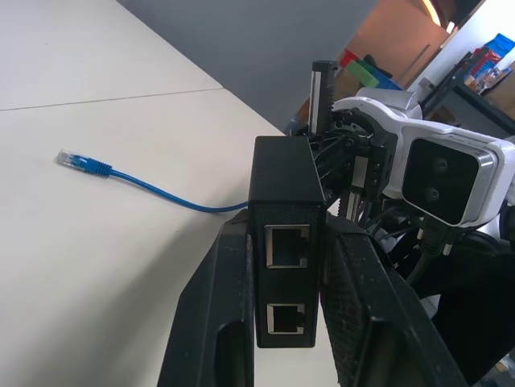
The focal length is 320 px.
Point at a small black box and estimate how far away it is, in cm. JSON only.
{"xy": [286, 205], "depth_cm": 8.1}
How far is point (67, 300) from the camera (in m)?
0.177
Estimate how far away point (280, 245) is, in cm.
8.4
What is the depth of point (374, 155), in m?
0.171
